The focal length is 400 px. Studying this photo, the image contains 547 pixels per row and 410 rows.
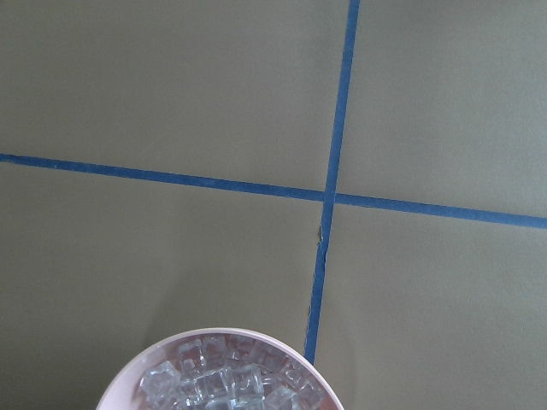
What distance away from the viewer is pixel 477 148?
1.248ft

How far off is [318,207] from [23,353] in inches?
13.28

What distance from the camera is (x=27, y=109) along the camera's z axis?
0.431 meters

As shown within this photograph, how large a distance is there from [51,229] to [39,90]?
0.153 metres

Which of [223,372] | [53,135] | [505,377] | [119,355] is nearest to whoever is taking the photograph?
[223,372]

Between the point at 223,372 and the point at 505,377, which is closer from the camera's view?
the point at 223,372

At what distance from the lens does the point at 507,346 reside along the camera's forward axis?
0.361 m

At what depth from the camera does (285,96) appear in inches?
15.89

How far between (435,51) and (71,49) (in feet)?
1.265

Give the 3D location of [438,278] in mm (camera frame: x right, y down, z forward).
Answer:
(155, 71, 372)

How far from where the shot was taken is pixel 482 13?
15.45 inches

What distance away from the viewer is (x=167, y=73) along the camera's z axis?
0.419 m

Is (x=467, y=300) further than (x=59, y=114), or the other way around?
(x=59, y=114)

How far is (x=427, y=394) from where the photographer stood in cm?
36.3

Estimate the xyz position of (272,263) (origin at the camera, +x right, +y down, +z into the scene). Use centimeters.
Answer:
(-0.2, 5.9, 38.9)

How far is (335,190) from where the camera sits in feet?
1.277

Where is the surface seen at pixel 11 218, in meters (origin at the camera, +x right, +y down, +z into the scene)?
(-0.281, 0.016, 0.421)

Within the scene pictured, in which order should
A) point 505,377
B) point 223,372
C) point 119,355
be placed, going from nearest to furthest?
point 223,372
point 505,377
point 119,355

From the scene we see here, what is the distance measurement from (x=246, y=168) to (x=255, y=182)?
0.017 metres

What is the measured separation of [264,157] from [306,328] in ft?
0.566

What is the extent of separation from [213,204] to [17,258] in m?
0.217

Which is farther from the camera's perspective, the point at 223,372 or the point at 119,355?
the point at 119,355

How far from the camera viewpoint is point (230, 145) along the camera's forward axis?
0.404 meters
